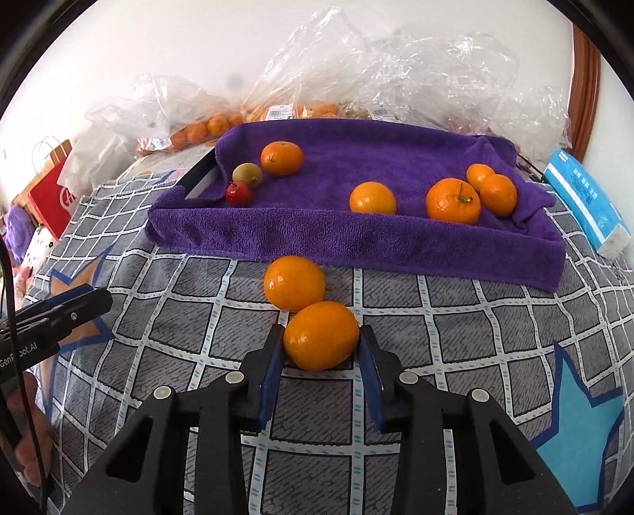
### Using depth, how far is the purple towel at (300, 213) from the small red fruit at (238, 195) (centimeters)? Number only.
8

### What's the big orange at (322, 335)'s width (centimeters)? Number only.
3

### If I'm looking through this camera, how far away is the purple towel at (300, 213) (centimeters)? Number only.
14

### Which is further into the scene, the small red fruit or the big orange at (322, 335)?
small red fruit

